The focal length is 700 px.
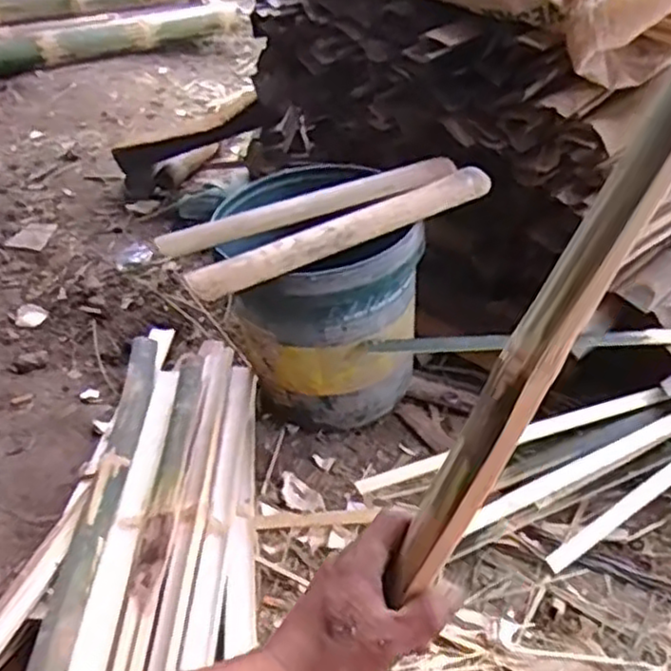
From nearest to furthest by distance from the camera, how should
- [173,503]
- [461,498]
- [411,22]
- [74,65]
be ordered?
[461,498] < [173,503] < [411,22] < [74,65]

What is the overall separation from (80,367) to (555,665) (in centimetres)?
90.1

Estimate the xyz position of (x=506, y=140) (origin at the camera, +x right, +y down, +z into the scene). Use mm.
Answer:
(304, -348, 1256)

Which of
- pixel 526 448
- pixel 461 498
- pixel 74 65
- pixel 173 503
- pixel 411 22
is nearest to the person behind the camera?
pixel 461 498

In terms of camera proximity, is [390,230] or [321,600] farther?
[390,230]

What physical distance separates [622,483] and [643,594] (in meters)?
0.159

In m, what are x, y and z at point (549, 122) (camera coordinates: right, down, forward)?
(0.350, -0.349, 1.151)

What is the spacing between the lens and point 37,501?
3.285 ft

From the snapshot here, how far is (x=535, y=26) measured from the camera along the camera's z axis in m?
1.114

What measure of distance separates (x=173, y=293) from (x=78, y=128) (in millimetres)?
931

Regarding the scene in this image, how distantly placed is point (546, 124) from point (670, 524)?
648mm

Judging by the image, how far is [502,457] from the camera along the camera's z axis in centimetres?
39.2

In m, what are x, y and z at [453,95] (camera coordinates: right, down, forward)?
(0.217, -0.440, 1.291)

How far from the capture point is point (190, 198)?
5.870 ft

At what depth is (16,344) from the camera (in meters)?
1.299

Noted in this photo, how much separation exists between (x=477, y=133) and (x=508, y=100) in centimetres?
10.9

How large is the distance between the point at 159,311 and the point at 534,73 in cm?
81.0

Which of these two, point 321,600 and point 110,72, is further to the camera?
point 110,72

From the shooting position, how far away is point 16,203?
5.770 ft

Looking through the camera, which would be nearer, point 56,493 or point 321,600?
point 321,600

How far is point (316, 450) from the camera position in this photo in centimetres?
111.5

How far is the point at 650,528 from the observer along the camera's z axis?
1004mm

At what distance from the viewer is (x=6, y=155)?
1989 millimetres
